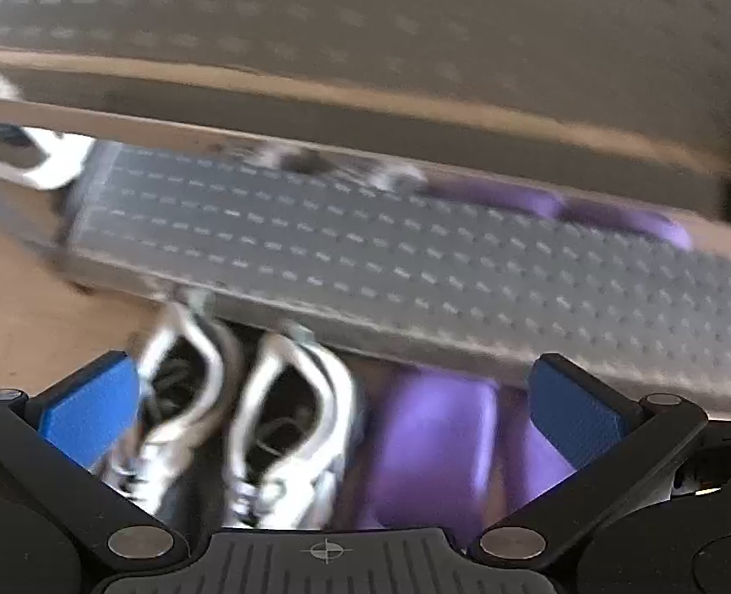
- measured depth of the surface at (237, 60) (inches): 8.0
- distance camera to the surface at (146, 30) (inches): 8.4
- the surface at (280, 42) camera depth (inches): 8.1
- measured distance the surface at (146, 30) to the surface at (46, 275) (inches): 15.2
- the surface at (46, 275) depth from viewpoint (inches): 20.8
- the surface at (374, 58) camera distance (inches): 7.9
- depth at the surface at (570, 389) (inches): 4.8
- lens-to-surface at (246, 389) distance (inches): 15.8
